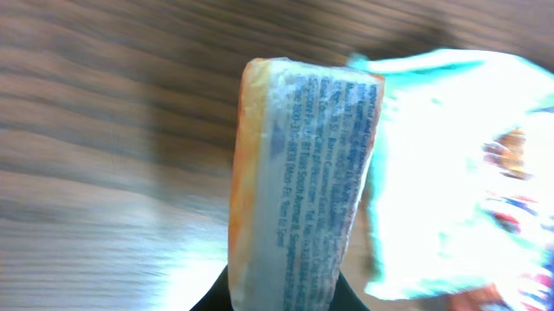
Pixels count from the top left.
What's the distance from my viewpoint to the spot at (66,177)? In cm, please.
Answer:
Maybe 11.5 cm.
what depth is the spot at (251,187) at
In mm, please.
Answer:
The camera is 56 mm from the spot at (251,187).
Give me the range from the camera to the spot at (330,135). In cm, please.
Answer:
5.3 cm or so.
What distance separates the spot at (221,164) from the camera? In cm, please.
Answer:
The depth is 13.2 cm.
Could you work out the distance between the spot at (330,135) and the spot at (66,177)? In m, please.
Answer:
Somewhere around 0.117 m.
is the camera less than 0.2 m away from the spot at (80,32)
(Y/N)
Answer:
Y
